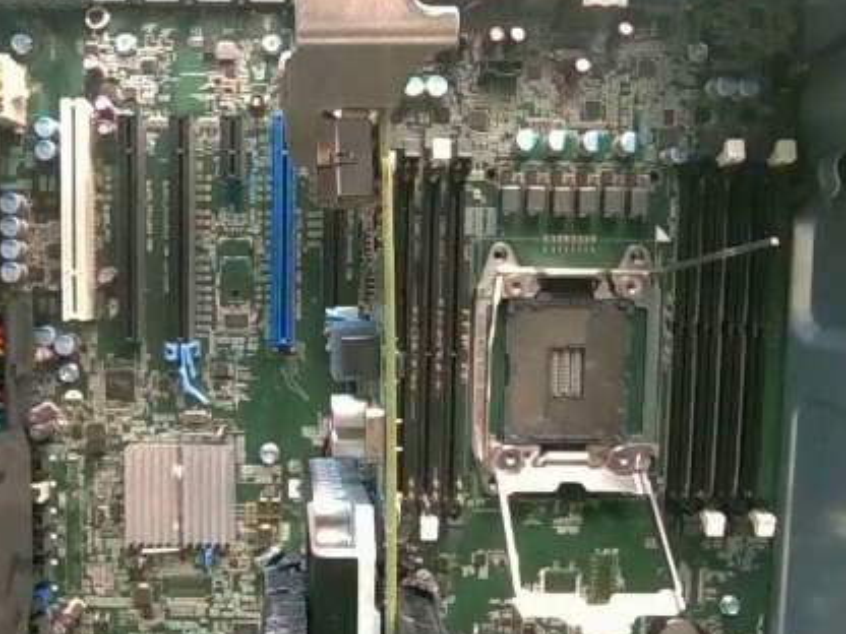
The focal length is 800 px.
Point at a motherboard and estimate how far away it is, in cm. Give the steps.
Pixel: (582, 153)
Edge pixels: (38, 317), (782, 325)
Span in the image = √((782 - 38)² + (325 - 317)²) = 744 px
Real span ≈ 30.4 cm
Depth = focal length · real span / span in the image = 800 · 30.4 / 744 = 32.7 cm
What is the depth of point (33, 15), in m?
0.32
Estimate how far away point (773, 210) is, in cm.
32.1
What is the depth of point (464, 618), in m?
0.34
